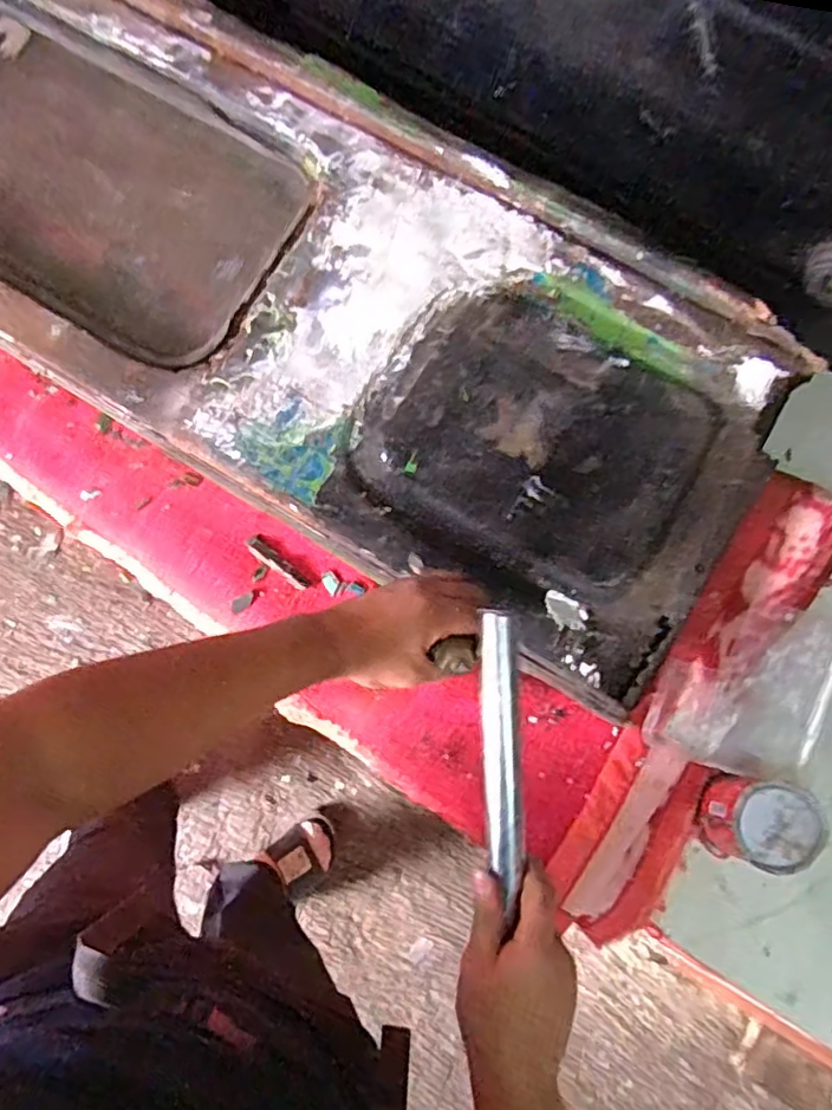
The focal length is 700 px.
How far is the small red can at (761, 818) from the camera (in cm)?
58.8
